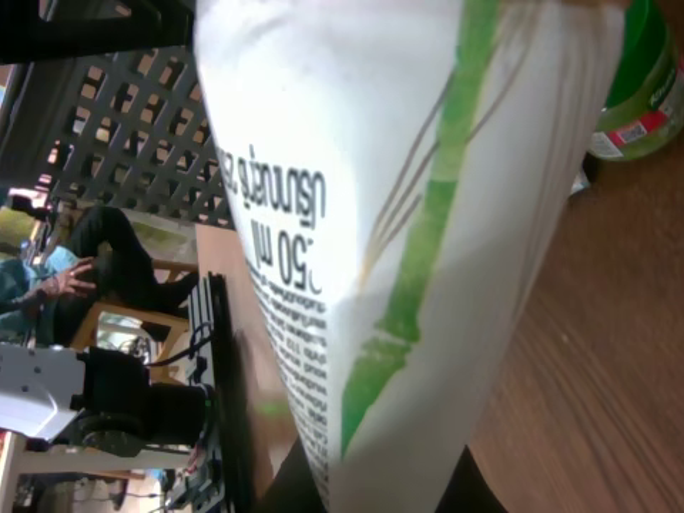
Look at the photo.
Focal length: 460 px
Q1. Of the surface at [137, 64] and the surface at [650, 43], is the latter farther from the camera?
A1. no

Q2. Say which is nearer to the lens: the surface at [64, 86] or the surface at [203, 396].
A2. surface at [64, 86]

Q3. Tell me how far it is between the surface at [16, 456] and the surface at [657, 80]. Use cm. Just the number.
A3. 167.0

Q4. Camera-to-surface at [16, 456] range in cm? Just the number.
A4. 133.9

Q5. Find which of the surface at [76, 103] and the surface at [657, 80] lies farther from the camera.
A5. surface at [76, 103]

